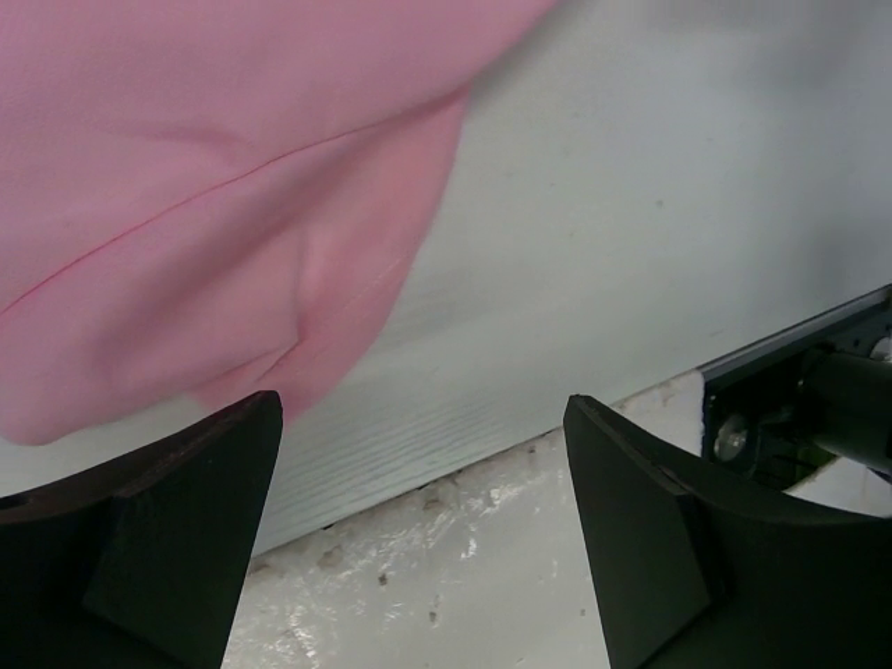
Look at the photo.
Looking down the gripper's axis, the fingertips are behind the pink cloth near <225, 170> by 0.059 m.
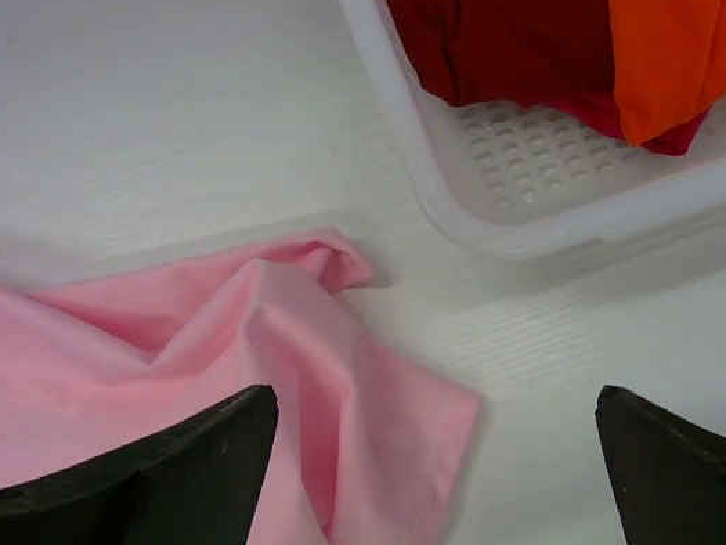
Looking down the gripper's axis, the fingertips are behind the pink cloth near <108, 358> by 0.090 m.
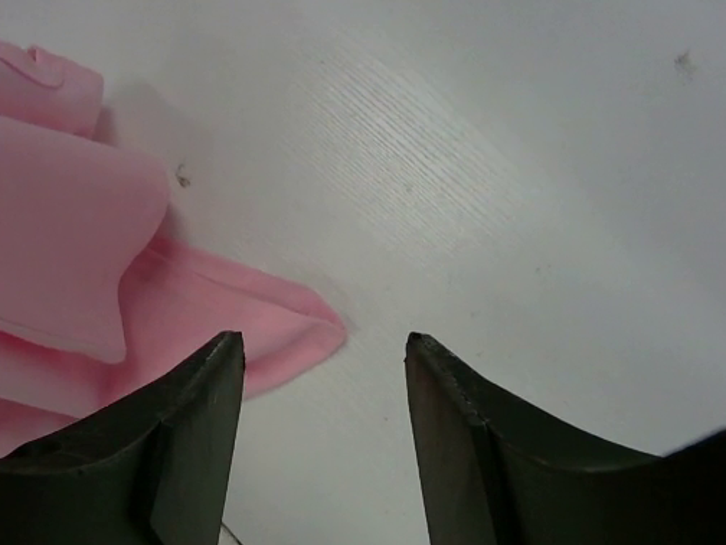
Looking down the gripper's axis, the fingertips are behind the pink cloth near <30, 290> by 0.102 m.
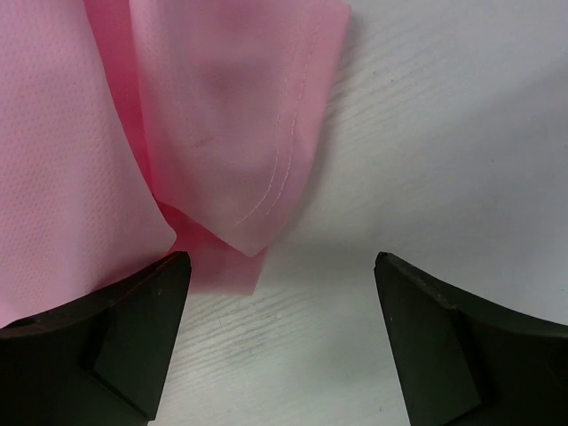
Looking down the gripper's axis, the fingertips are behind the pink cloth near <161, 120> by 0.022 m.
